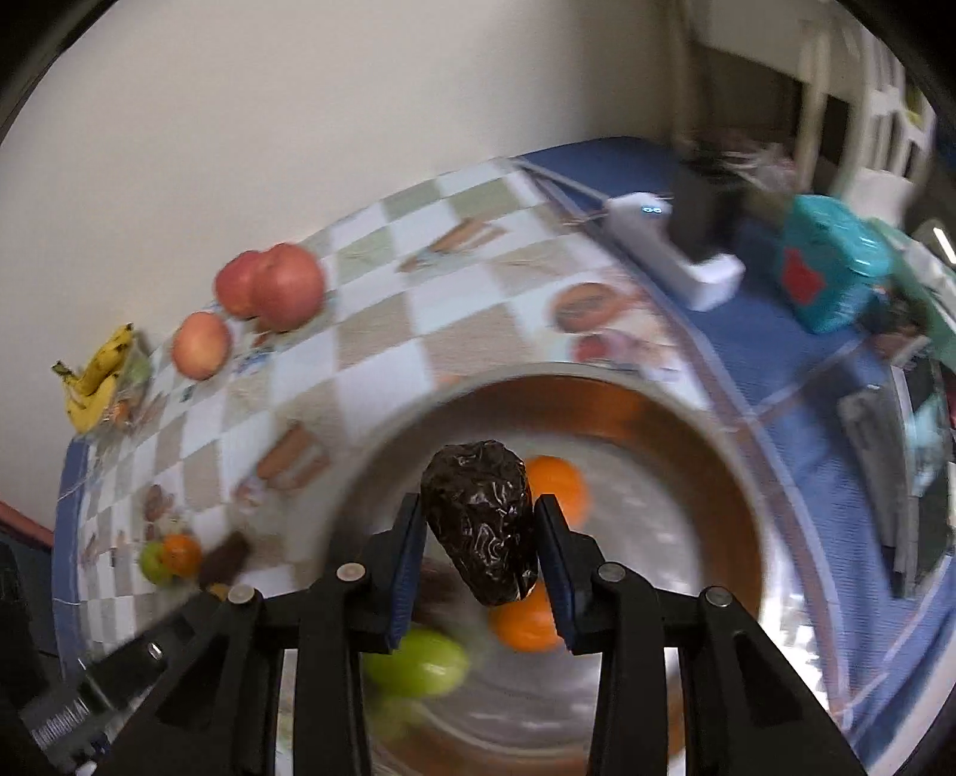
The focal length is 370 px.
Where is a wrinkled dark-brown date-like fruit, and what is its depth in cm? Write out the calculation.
Location: (476, 494)
Endpoints: (432, 530), (533, 517)
Apparent size = √((533 - 432)² + (530 - 517)²) = 102 px
Real size ≈ 3.0 cm
Depth = focal length × real size / apparent size = 370 × 3.0 / 102 = 10.9 cm
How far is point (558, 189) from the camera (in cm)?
31.1
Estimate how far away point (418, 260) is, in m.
0.31
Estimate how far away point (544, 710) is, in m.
0.14
